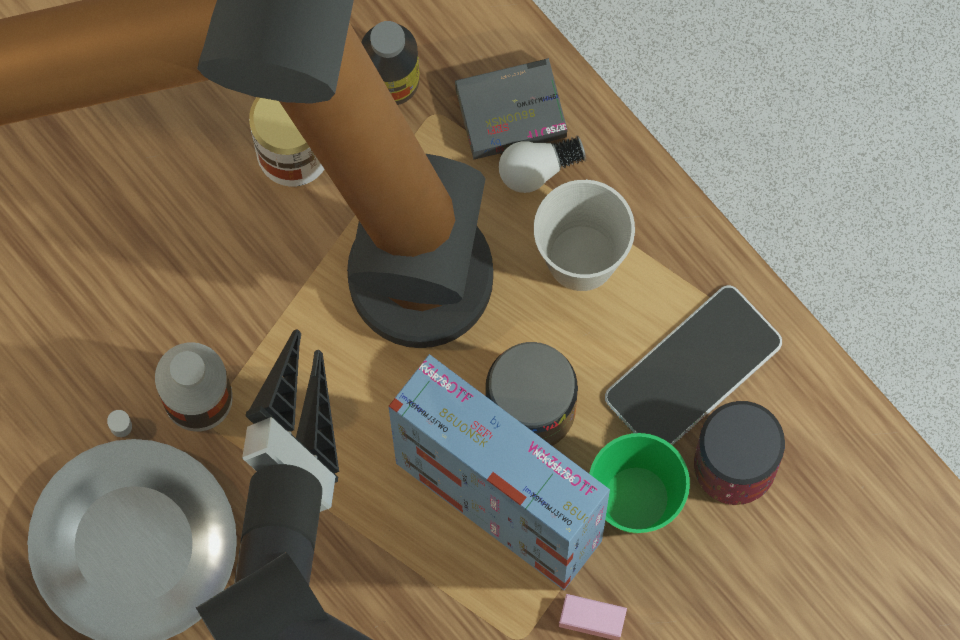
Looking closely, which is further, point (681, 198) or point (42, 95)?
point (681, 198)

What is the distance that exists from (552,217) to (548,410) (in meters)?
0.191

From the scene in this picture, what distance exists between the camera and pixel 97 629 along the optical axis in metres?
3.567

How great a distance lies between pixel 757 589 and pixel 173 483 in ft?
1.724

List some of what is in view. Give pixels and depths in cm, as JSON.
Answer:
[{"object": "cup", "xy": [583, 233], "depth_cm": 365.4}, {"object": "jar", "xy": [535, 388], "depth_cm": 351.4}]

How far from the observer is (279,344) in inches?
143.20

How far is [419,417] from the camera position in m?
3.353

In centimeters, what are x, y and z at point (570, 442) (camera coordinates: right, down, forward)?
(8.1, 10.9, 361.7)

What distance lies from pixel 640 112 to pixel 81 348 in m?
0.930

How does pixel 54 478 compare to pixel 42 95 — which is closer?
pixel 42 95

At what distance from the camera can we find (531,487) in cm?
334.0

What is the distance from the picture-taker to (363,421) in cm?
362.2

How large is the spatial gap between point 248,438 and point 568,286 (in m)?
0.529

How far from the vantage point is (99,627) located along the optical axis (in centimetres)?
356.8

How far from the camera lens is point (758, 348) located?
3.626m

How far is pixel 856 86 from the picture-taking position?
436.7 centimetres

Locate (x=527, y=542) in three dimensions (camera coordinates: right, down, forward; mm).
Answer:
(41, 191, 3487)
